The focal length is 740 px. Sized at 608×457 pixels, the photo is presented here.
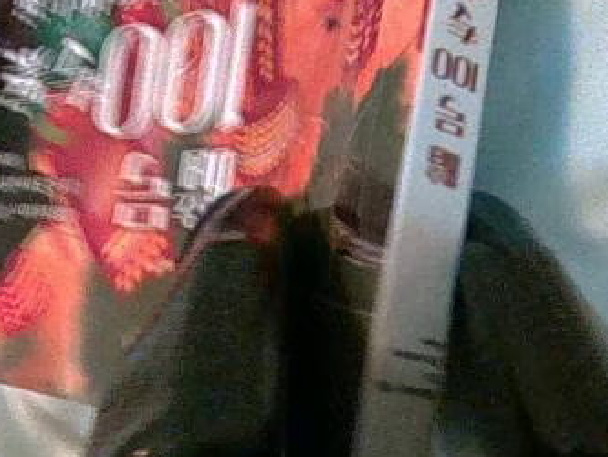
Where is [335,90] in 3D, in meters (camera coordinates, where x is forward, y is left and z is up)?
(0.102, -0.004, 0.019)

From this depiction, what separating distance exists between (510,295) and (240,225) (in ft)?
0.104

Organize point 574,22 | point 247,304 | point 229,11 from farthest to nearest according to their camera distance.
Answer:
point 229,11 → point 574,22 → point 247,304

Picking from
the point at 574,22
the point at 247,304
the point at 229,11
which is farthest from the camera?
the point at 229,11

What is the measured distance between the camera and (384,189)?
78mm

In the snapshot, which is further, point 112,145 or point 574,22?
point 112,145

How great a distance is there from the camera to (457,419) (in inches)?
3.04

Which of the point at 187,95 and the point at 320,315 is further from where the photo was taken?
the point at 187,95

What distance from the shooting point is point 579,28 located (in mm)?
96

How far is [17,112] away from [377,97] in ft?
0.344

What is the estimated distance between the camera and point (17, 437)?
0.542ft

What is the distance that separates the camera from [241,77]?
123 mm

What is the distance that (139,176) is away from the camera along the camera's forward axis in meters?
0.136

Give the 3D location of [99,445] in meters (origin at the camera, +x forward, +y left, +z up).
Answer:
(0.066, 0.018, -0.019)

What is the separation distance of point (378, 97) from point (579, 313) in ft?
0.101

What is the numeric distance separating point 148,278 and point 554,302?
8.0cm

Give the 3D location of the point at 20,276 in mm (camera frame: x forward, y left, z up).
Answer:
(155, 59, -10)

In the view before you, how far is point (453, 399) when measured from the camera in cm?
7.8

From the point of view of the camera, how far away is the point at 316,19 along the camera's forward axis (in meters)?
0.113

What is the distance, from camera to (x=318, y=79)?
0.365 feet

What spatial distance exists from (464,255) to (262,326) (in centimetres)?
2.4
